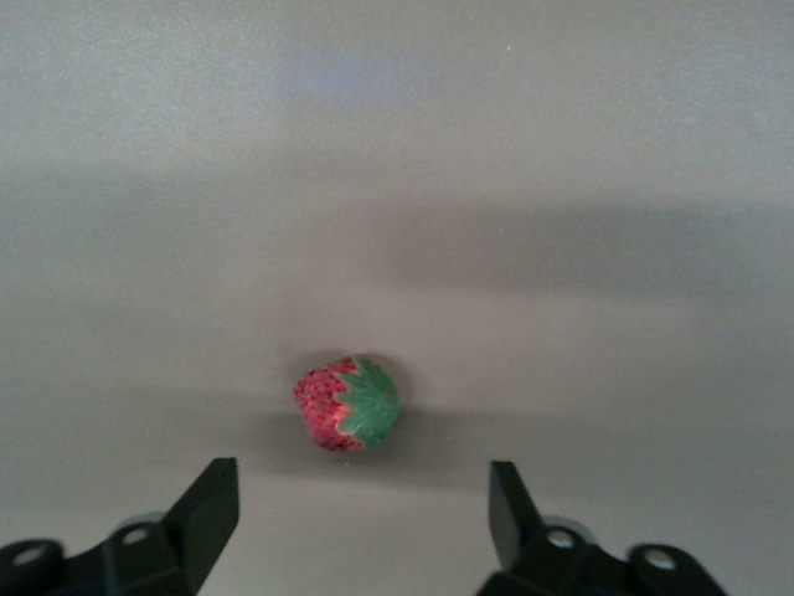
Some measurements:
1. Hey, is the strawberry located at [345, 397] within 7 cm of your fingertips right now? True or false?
true
